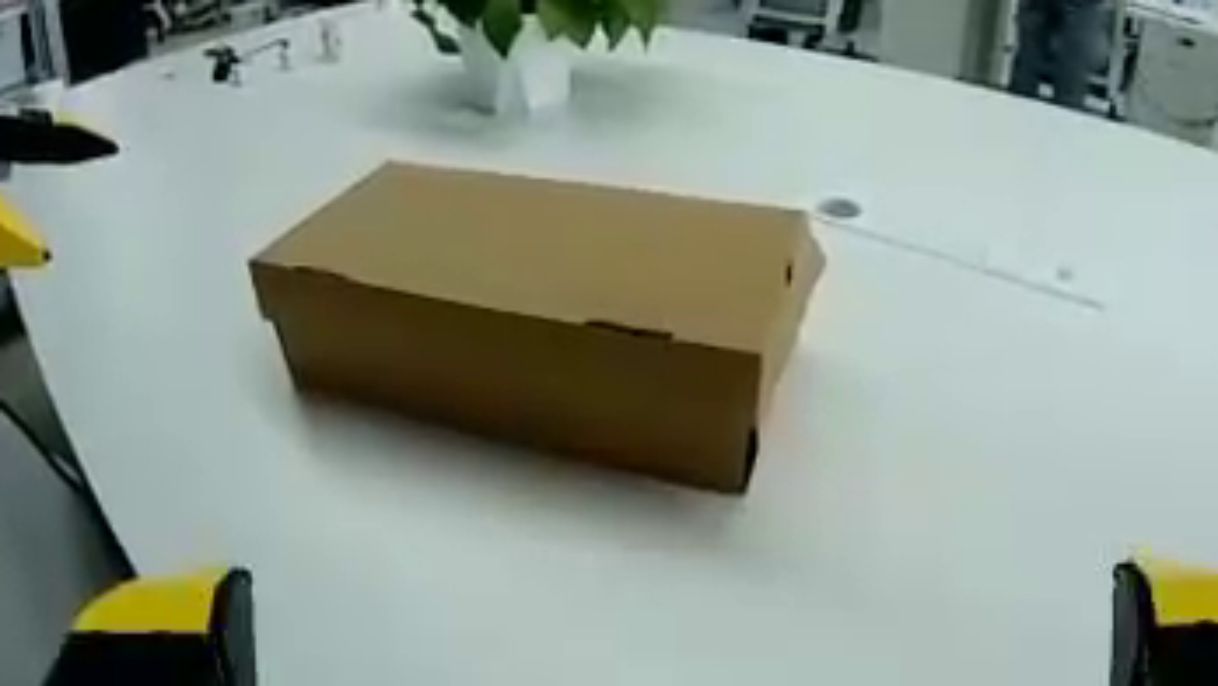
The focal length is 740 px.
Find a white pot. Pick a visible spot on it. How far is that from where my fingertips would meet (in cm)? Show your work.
Where the fingertips would meet: pixel (739, 554), depth ~ 12.8 cm
White pot: pixel (523, 82), depth ~ 88.2 cm
Forward = object depth - fingertip depth = 88.2 - 12.8 = 75.4 cm
Right of the fingertips ~ -20.3 cm
Down from the fingertips ~ -26.7 cm
Distance = sqrt(forward**2 + right**2 + down**2) = sqrt(75.4**2 + (-20.3)**2 + (-26.7)**2) = 82.5 cm
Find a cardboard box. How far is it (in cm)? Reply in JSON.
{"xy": [593, 320], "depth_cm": 33.4}
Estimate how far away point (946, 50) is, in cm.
309.3
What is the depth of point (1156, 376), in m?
0.434
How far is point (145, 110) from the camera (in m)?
1.020
